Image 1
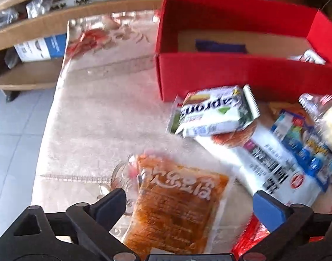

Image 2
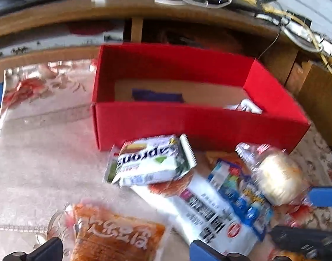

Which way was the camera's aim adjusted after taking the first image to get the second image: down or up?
Up.
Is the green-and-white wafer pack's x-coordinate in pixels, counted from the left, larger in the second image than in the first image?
No.
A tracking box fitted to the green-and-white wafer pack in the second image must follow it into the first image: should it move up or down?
Up.
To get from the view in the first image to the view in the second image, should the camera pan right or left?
Right.
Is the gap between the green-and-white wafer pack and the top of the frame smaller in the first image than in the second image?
Yes.
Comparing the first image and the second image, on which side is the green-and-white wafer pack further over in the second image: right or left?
Left.
